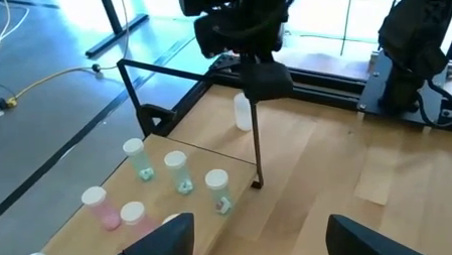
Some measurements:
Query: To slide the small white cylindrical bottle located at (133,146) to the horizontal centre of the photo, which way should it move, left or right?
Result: right
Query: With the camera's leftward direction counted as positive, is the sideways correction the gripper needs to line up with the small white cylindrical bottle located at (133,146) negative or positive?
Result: positive
